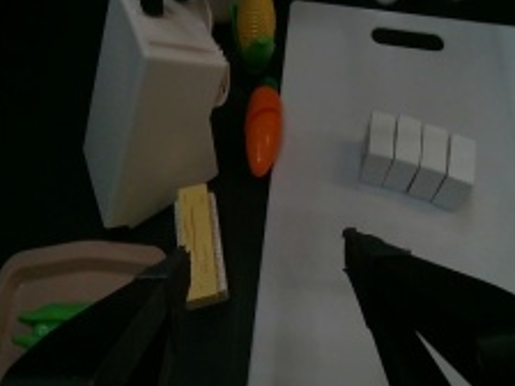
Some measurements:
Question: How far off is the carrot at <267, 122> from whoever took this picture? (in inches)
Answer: Around 12.9 in

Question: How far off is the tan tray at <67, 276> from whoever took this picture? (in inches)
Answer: Around 11.8 in

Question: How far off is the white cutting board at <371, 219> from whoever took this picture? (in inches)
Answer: Around 12.6 in

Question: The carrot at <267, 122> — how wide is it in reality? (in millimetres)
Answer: Around 34 mm

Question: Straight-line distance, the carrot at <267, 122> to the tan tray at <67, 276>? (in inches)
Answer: Around 7.8 in

